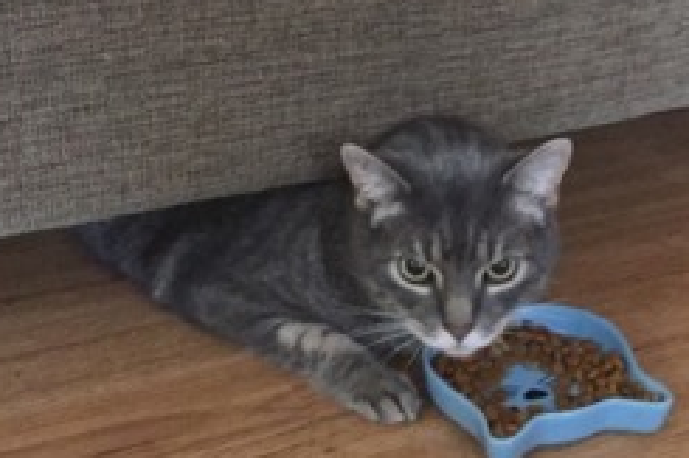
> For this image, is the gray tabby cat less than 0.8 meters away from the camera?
No
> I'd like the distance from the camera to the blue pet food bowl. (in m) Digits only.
1.57
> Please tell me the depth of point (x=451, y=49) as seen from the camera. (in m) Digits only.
1.58
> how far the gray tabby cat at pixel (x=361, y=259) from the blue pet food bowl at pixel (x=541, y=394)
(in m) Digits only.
0.14
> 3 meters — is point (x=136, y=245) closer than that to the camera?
Yes
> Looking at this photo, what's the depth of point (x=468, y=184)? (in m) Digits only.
1.53
